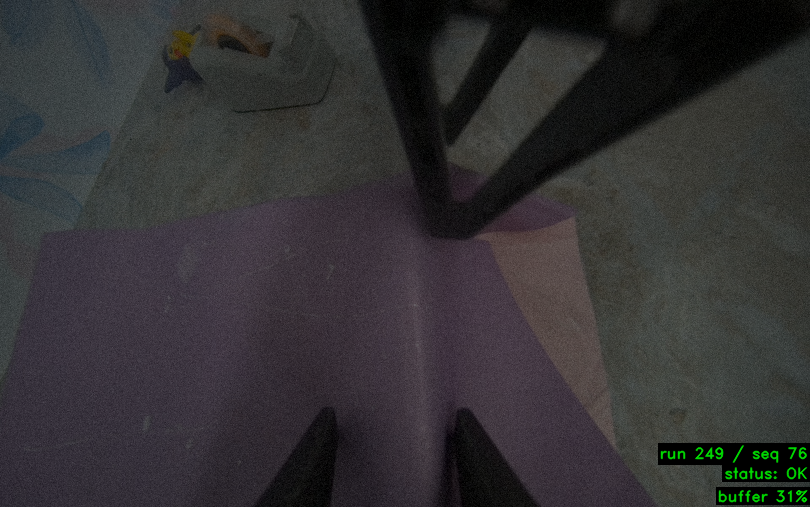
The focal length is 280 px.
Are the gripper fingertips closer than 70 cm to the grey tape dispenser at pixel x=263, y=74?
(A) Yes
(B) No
(A)
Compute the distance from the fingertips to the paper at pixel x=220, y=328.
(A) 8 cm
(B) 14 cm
(A)
